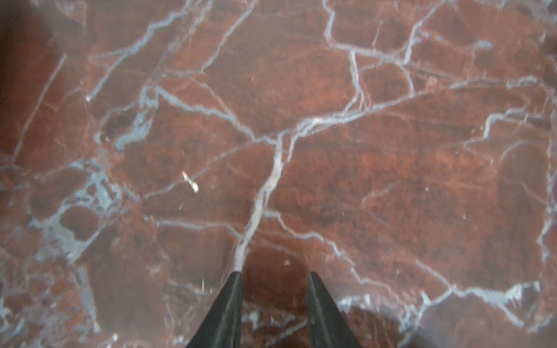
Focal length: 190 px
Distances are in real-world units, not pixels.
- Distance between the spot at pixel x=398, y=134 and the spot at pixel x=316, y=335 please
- 0.10 m
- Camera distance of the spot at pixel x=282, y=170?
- 0.10 m
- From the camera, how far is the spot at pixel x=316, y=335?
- 0.08 m
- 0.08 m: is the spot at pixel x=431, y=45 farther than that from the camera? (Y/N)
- Y
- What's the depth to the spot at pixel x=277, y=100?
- 0.11 m
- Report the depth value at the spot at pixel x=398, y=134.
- 0.11 m
